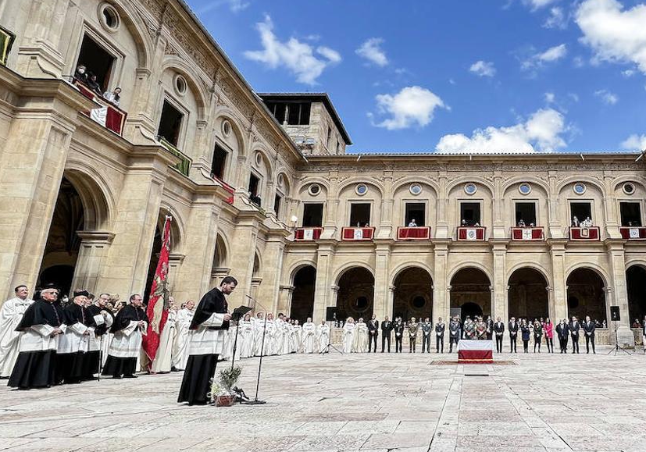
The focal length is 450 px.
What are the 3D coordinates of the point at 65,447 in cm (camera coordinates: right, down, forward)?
(-183, 159, 353)

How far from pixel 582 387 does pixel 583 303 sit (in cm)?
2370

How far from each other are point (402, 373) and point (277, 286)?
55.9 ft

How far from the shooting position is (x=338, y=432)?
3861mm

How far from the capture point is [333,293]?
90.6 ft

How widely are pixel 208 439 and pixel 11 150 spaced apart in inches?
456

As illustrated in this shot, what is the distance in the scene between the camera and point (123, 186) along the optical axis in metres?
16.4

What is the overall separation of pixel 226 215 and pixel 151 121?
6.07 meters

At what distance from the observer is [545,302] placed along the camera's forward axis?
27857 mm

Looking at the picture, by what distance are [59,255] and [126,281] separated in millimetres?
8152

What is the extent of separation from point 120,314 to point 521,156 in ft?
80.8

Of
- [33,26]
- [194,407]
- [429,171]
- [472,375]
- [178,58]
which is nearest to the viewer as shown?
[194,407]

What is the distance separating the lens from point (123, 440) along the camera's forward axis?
3.72 m

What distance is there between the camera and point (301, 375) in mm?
9901

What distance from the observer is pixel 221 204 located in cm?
2088

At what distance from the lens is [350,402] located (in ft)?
18.6

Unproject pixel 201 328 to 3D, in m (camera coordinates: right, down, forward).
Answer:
(-1.53, 1.31, 6.08)

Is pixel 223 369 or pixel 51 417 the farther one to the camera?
pixel 223 369

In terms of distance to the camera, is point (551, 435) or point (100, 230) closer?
point (551, 435)

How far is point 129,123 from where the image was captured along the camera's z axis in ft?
54.8

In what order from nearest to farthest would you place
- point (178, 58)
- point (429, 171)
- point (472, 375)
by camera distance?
point (472, 375)
point (178, 58)
point (429, 171)

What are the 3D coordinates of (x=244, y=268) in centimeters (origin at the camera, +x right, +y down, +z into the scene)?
(-371, 207, 2259)
